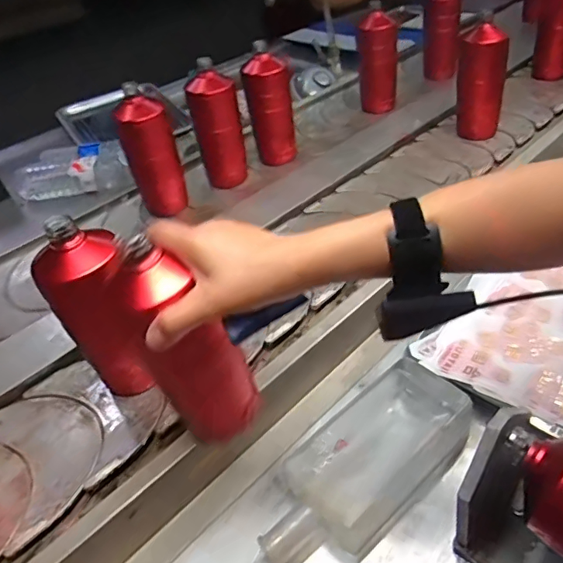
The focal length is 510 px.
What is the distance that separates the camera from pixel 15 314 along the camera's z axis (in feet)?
2.399

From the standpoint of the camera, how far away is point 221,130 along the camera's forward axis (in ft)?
2.791

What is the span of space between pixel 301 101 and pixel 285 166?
0.381 m

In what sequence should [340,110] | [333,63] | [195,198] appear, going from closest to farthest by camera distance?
1. [195,198]
2. [340,110]
3. [333,63]

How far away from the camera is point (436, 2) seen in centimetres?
109.1

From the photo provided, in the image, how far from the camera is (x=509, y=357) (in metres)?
0.560

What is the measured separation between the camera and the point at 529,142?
0.894m

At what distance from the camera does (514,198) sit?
0.322 metres

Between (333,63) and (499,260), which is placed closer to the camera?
(499,260)

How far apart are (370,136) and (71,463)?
0.700 m

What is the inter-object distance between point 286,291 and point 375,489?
0.205m

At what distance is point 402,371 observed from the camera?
0.526 metres

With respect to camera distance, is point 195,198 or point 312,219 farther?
point 195,198

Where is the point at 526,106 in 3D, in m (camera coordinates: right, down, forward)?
(0.499, -0.355, 0.988)

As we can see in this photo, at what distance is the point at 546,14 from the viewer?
986 mm

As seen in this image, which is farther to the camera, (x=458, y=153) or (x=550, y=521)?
(x=458, y=153)

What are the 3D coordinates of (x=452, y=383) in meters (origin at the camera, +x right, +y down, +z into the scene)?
(0.175, 0.104, 0.515)

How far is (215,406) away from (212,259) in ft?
0.512

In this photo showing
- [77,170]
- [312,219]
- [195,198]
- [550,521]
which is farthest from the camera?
[77,170]

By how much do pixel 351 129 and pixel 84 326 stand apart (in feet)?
2.529

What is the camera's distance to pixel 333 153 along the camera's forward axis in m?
0.927

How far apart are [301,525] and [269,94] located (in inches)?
26.67

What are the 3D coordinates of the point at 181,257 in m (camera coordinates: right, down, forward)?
(-0.074, -0.018, 0.388)
